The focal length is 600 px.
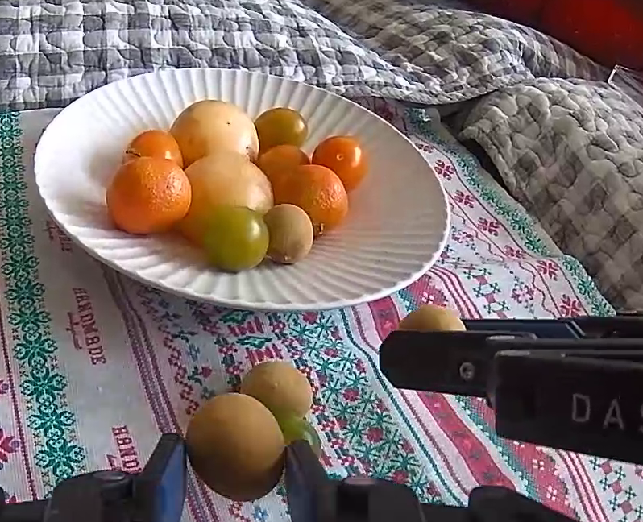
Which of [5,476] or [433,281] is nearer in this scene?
[5,476]

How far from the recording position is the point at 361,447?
0.787 feet

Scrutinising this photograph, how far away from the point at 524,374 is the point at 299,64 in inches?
13.79

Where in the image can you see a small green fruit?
[300, 428]

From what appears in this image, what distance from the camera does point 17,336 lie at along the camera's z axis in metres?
0.23

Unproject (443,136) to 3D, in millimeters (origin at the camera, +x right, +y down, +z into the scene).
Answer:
(98, -99, 466)

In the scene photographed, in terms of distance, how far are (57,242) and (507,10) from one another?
0.53 m

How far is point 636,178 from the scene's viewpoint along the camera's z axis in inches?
15.27

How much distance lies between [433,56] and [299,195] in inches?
10.24

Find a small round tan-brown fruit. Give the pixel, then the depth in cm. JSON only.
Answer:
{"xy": [234, 446], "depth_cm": 14.1}

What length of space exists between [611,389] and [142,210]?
0.20 meters

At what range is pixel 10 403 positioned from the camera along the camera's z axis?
208 millimetres

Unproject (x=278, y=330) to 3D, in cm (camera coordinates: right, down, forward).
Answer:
(-1.9, 3.1, 27.0)

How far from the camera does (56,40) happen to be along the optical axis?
35.4 centimetres

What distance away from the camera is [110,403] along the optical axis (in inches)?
8.79

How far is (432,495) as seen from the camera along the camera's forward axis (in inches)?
8.89

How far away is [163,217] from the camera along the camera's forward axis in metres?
0.26

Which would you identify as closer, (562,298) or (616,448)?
(616,448)

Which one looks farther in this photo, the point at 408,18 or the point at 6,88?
the point at 408,18
